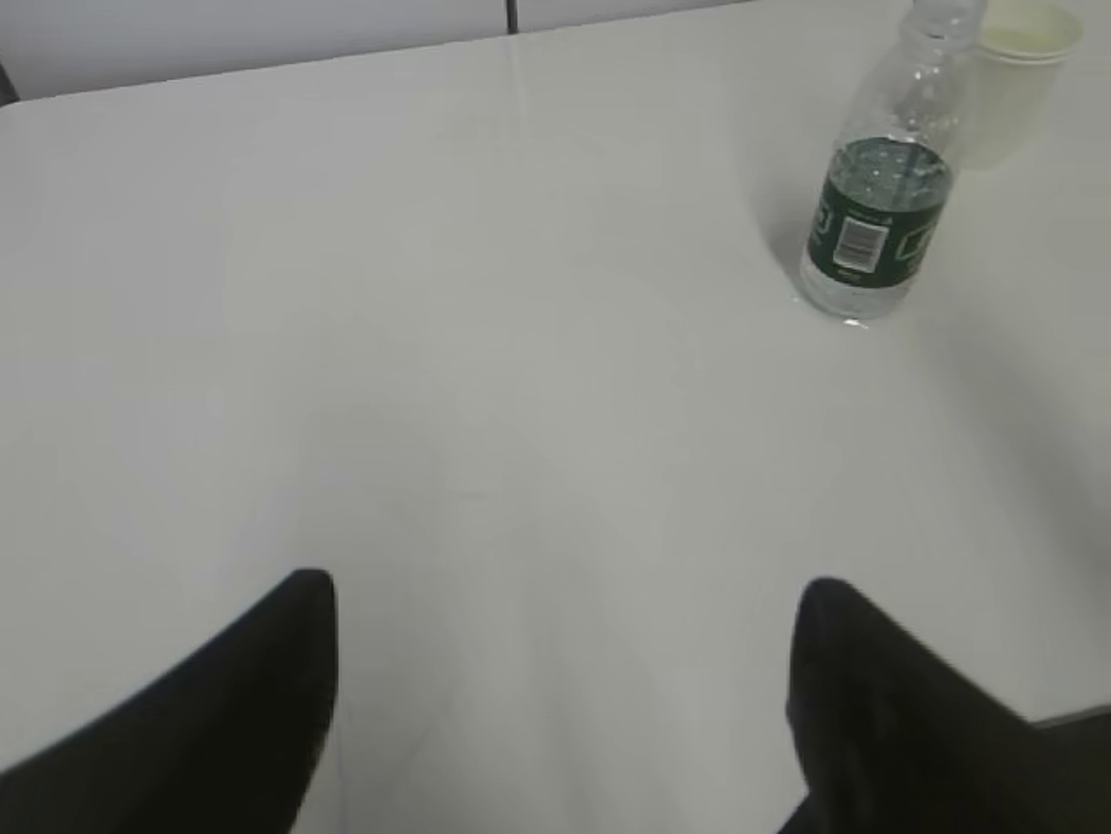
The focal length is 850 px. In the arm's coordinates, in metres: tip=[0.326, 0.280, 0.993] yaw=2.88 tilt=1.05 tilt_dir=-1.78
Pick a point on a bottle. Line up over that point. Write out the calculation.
Bottle: at (880, 200)
Going straight down, the gripper lands: below the picture
Error right in the picture: about 0.141 m
Error up in the picture: about 0.285 m
Picture right, in the arm's axes = (cos(yaw), sin(yaw)) = (cos(2.88), sin(2.88)) = (-0.966, 0.259)
Picture up, in the arm's axes = (-sin(yaw), cos(yaw)) = (-0.259, -0.966)
Move = error right * picture right + error up * picture up = 0.141 * (-0.966, 0.259) + 0.285 * (-0.259, -0.966) = (-0.210, -0.239) m
New position = tip + move = (0.326, 0.280) + (-0.210, -0.239) = (0.116, 0.041) m
Distance to move = sqrt((-0.210)^2 + (-0.239)^2) = 0.318 m
Lined up to begin with (within 0.02 m)? 0.318 >= 0.02, so no
